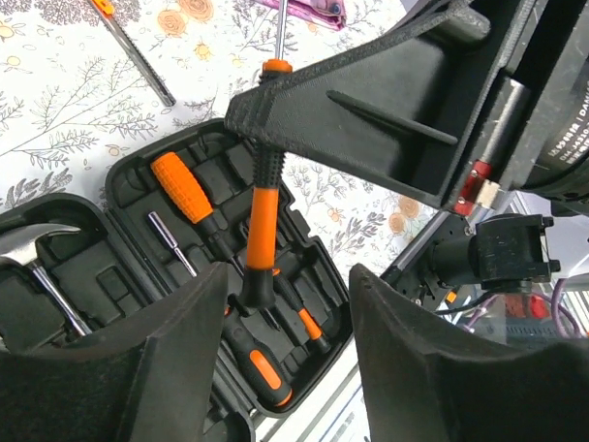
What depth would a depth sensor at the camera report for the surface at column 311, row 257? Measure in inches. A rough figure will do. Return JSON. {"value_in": 15}
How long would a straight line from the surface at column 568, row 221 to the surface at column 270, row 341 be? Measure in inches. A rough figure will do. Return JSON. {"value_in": 13}
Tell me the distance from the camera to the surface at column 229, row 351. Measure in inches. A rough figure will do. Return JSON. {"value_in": 12}
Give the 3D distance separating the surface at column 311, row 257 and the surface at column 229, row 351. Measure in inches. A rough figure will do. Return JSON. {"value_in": 5}
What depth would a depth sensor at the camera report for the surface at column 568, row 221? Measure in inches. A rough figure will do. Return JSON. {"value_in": 15}
